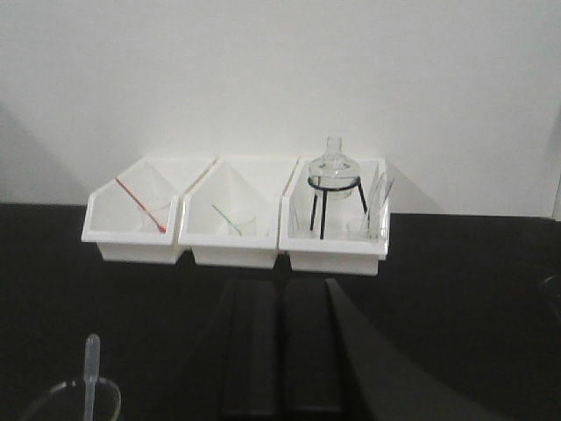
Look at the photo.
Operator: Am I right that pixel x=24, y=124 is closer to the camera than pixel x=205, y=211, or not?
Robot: no
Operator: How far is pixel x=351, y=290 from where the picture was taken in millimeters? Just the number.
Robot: 600
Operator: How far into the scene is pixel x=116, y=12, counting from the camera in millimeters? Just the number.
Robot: 739
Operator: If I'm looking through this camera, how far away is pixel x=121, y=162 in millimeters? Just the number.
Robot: 864
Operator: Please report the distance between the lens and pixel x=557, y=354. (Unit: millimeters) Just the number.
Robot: 477
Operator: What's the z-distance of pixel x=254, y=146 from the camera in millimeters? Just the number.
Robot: 797
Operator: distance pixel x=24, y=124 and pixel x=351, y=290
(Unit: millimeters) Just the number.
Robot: 716
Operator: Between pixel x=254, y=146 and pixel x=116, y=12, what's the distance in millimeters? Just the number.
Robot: 325
